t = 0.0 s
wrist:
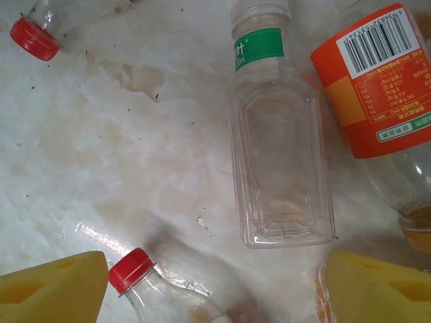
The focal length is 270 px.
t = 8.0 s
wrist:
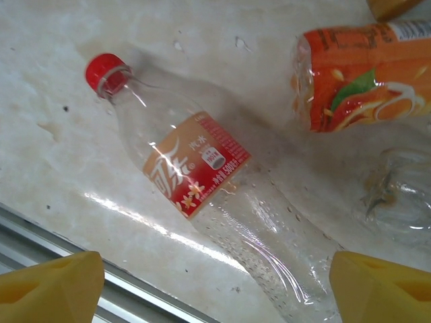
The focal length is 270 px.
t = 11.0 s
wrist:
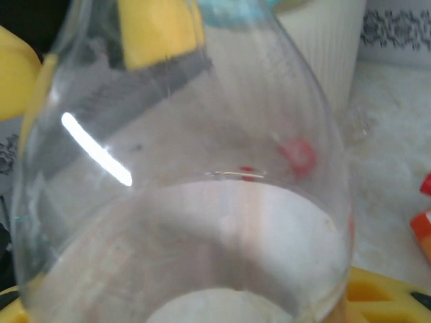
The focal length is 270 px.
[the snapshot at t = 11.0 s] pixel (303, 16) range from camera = 31.1 centimetres.
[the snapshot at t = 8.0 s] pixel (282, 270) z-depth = 15.8 centimetres.
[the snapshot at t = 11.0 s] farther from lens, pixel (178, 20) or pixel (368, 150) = Pixel (368, 150).
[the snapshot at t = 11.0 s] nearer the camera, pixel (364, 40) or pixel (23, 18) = Pixel (23, 18).
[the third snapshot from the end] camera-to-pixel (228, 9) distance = 21.4 centimetres.
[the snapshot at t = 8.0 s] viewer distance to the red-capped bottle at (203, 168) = 15.4 centimetres.
